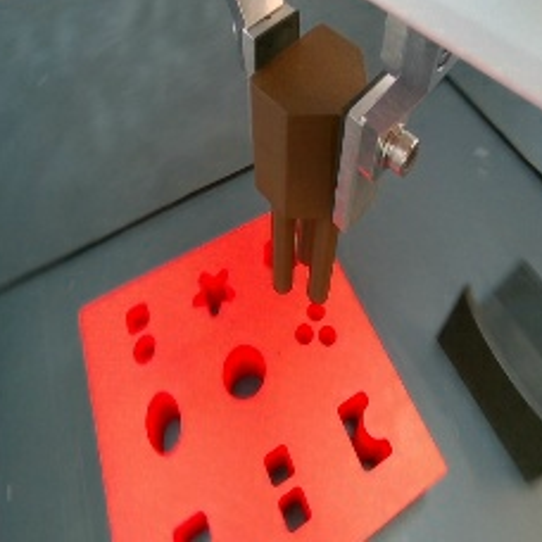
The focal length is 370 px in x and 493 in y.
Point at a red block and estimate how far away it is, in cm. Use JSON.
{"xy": [227, 407], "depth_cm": 29.3}
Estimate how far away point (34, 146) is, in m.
0.390
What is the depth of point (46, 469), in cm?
31.8
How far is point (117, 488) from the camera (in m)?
0.266
